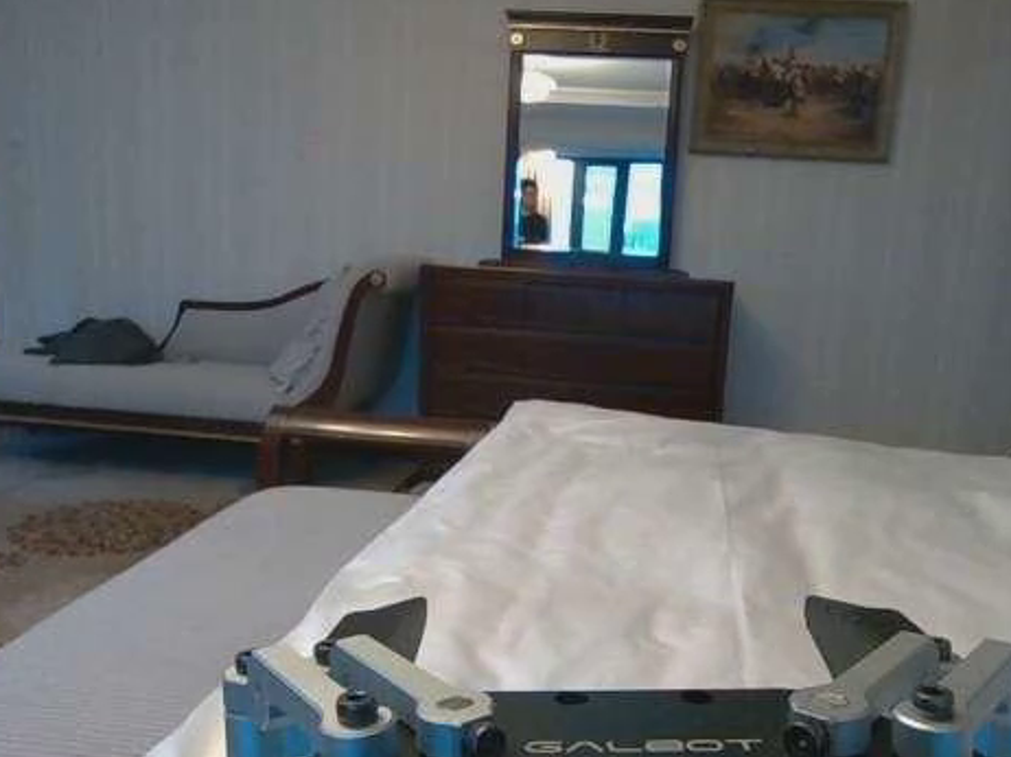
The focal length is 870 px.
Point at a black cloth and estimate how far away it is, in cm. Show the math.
Position in the image: (97, 340)
Endpoints: (40, 341), (154, 341)
Size in pixels = 154 - 40 = 114 px
True size ≈ 45.2 cm
Depth = focal length * true size / size in pixels = 870 * 45.2 / 114 = 344.9 cm
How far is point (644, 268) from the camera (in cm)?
351.1
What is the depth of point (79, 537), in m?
2.586
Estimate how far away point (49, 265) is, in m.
3.749
